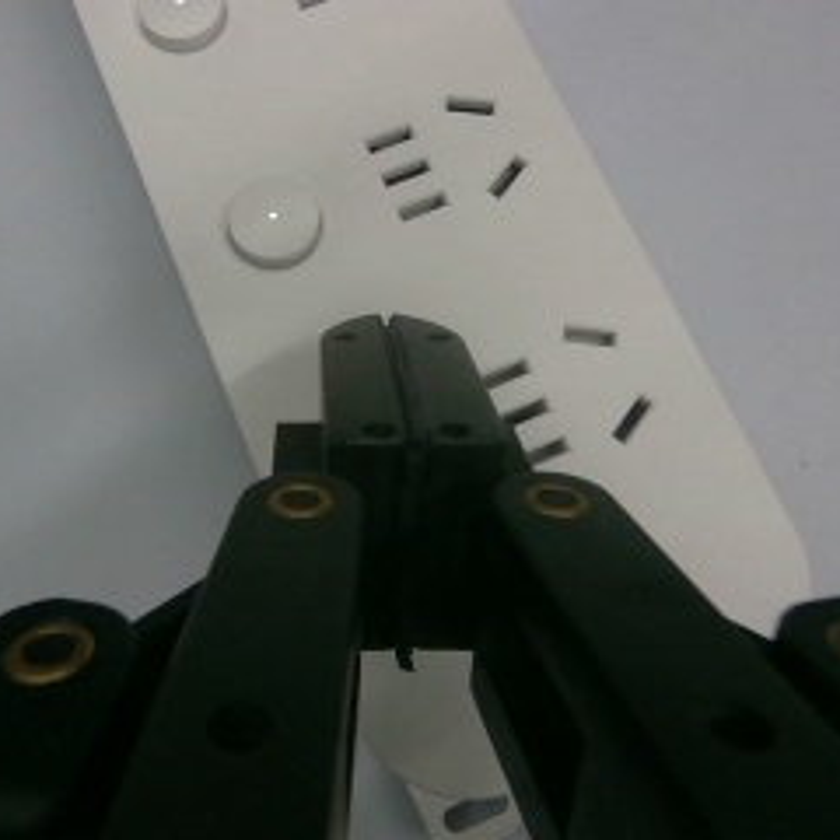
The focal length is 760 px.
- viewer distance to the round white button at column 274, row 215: 120 millimetres
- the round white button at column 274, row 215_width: 14 millimetres
